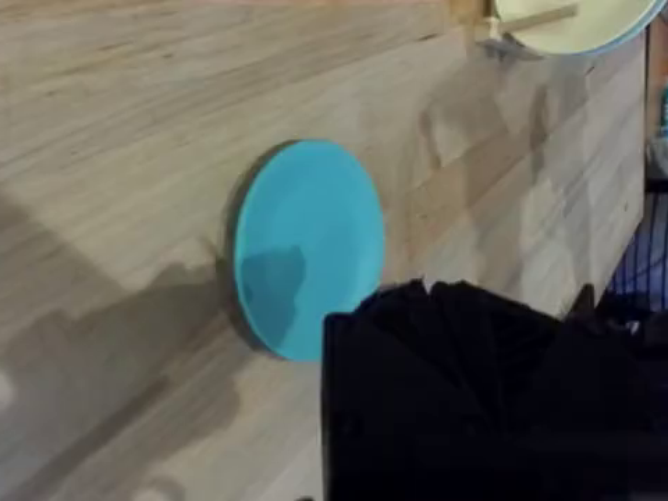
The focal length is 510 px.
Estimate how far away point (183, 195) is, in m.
0.21
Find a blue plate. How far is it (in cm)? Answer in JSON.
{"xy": [308, 252], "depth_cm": 26.6}
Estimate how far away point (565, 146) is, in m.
0.59
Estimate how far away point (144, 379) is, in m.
0.20
